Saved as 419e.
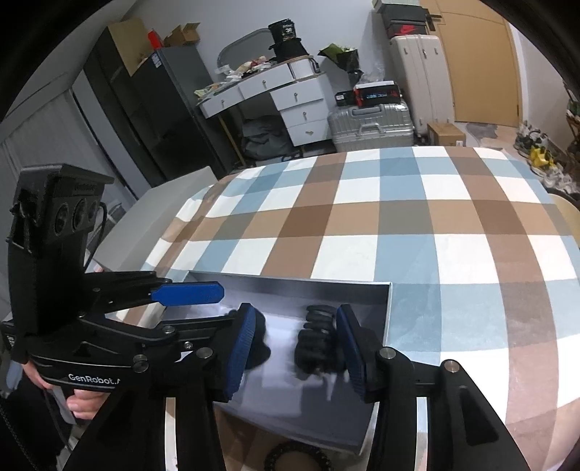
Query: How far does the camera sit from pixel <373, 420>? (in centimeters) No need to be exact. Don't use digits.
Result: Eight centimetres.
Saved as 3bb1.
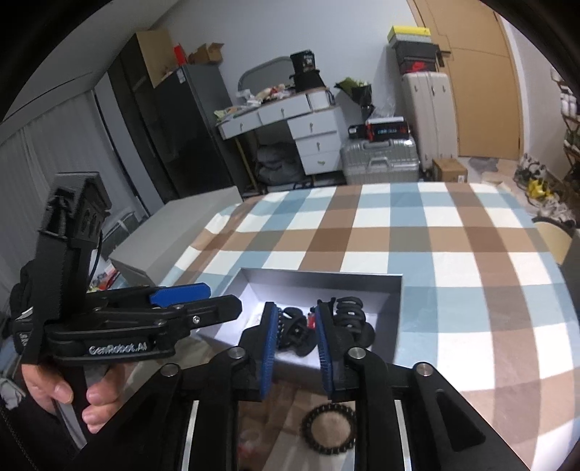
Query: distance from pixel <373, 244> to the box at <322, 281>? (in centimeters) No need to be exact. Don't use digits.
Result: Fourteen centimetres.
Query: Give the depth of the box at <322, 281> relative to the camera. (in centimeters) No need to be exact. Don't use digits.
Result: Twenty-two centimetres.
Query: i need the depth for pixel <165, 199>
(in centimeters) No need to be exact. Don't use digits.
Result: Two hundred fifty-three centimetres.
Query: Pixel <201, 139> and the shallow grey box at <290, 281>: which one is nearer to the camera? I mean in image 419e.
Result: The shallow grey box at <290, 281>.
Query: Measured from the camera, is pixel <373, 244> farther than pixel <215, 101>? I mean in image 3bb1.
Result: No.
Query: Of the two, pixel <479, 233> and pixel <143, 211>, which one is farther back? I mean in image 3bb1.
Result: Pixel <143, 211>.
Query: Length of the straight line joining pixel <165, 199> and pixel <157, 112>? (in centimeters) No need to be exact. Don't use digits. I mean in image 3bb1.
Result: One hundred twenty-one centimetres.
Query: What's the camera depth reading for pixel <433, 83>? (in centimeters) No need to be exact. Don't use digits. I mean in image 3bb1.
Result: Eighty-seven centimetres.
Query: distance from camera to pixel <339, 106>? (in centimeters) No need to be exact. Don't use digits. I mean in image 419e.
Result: One hundred thirteen centimetres.
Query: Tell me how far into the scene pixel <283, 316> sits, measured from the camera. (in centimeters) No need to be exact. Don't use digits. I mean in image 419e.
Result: Twenty centimetres.
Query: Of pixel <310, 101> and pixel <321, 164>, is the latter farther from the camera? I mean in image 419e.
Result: No.
